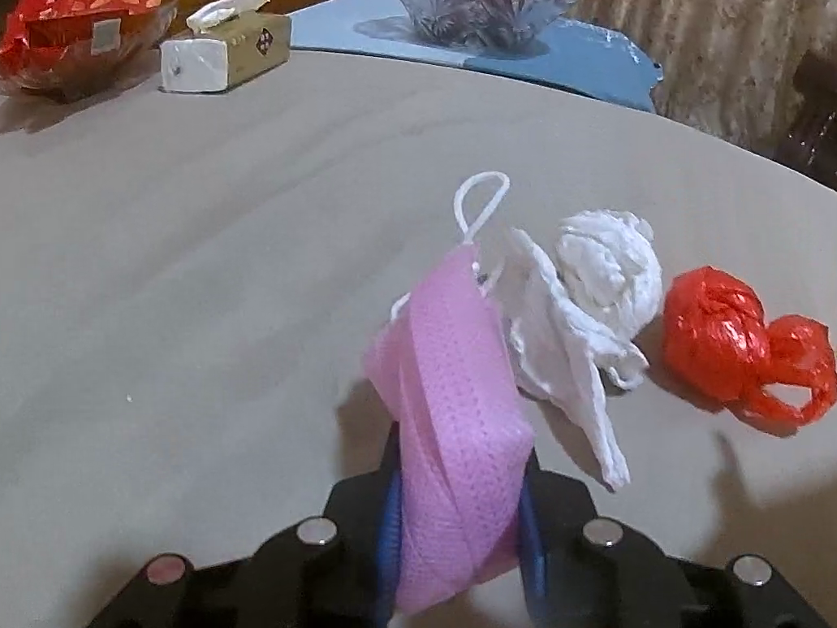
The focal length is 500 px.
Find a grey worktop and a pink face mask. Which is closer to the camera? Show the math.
Grey worktop: pixel (130, 272), depth ~ 20.9 cm
Pink face mask: pixel (446, 426), depth ~ 9.3 cm
Depths: 9.3 < 20.9
Closer: pink face mask
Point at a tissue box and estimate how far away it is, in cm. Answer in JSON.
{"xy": [229, 45], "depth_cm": 36.0}
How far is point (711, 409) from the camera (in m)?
0.19
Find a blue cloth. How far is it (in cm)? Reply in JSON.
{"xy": [578, 54], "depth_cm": 62.9}
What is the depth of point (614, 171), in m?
0.34
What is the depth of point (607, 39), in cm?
77.5
